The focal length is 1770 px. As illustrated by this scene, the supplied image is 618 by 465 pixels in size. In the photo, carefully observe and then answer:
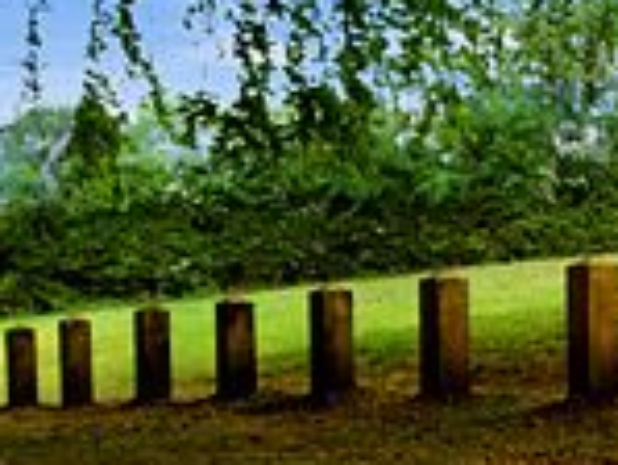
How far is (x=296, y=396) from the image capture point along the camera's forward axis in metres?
10.5

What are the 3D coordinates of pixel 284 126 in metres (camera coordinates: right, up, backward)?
(-0.13, 0.61, -10.36)

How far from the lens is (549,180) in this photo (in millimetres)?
16648

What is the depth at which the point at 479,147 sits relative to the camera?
16360 millimetres

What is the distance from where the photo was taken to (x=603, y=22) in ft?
33.2

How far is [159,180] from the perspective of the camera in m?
18.5

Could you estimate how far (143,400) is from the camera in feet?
37.6

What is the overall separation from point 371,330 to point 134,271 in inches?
228

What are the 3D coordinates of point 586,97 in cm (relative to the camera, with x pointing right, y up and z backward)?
(247, 119, -1550)

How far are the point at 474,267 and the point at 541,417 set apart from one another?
8.64 metres

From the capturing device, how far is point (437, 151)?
16747 mm

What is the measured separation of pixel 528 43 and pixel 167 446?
331 cm

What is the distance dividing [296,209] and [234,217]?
0.71 metres

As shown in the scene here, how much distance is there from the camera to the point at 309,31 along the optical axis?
32.2 feet

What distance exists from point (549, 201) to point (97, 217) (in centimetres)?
515

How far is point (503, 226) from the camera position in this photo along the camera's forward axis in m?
17.1

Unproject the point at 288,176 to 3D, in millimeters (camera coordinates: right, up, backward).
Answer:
(-166, 522, -16729)
